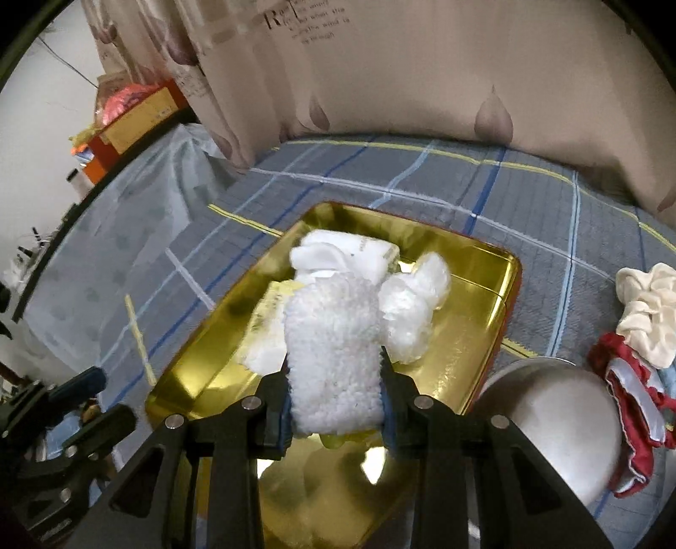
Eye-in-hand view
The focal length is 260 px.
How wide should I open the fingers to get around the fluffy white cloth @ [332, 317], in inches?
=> ~1.4 inches
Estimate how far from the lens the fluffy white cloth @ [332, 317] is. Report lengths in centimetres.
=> ~10.2 centimetres
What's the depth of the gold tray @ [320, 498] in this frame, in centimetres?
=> ~12.5 centimetres
